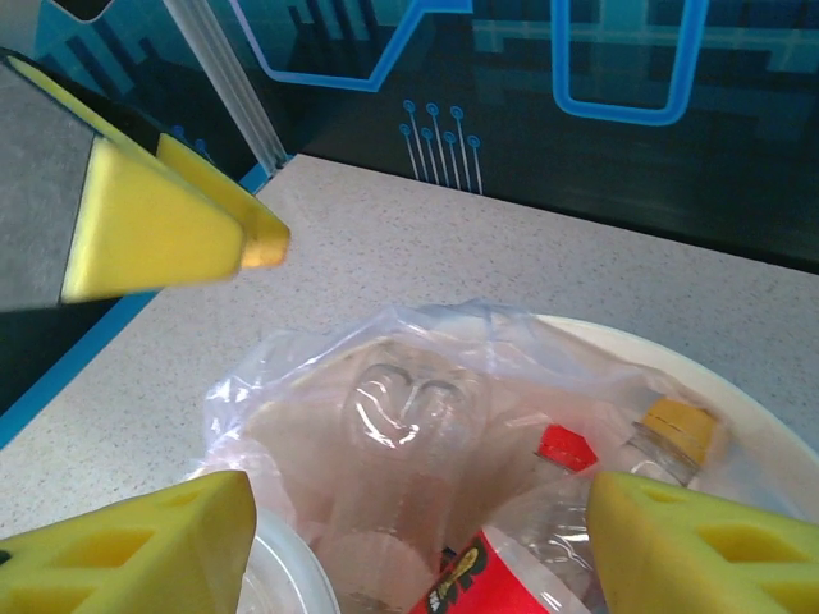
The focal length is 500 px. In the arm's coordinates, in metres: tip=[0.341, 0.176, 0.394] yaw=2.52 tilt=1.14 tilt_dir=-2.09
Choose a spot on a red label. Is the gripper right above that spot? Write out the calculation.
Red label: pixel (508, 577)
Going straight down, the gripper lands at: (487, 596)
Error right in the image ≈ 0.009 m
Error up in the image ≈ 0.005 m
Image right, in the arm's axes = (cos(yaw), sin(yaw)) = (cos(2.52), sin(2.52)) = (-0.813, 0.582)
Image up, in the arm's axes = (-sin(yaw), cos(yaw)) = (-0.582, -0.813)
Move = error right * image right + error up * image up = 0.009 * (-0.813, 0.582) + 0.005 * (-0.582, -0.813) = (-0.010, 0.001) m
Target = tip + move = (0.341, 0.176) + (-0.010, 0.001) = (0.331, 0.177) m
Distance to move = sqrt((-0.010)^2 + 0.001^2) = 0.010 m
Lined up (within 0.02 m)? 0.010 < 0.02, so yes
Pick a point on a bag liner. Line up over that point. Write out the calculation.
Bag liner: pixel (447, 329)
Going straight down, the gripper lands at: (487, 596)
Error right in the image ≈ -0.003 m
Error up in the image ≈ 0.094 m
Image right, in the arm's axes = (cos(yaw), sin(yaw)) = (cos(2.52), sin(2.52)) = (-0.813, 0.582)
Image up, in the arm's axes = (-sin(yaw), cos(yaw)) = (-0.582, -0.813)
Move = error right * image right + error up * image up = -0.003 * (-0.813, 0.582) + 0.094 * (-0.582, -0.813) = (-0.052, -0.078) m
Target = tip + move = (0.341, 0.176) + (-0.052, -0.078) = (0.289, 0.098) m
Distance to move = sqrt((-0.052)^2 + (-0.078)^2) = 0.094 m
Lined up before moving (within 0.02 m)? 0.094 >= 0.02, so no
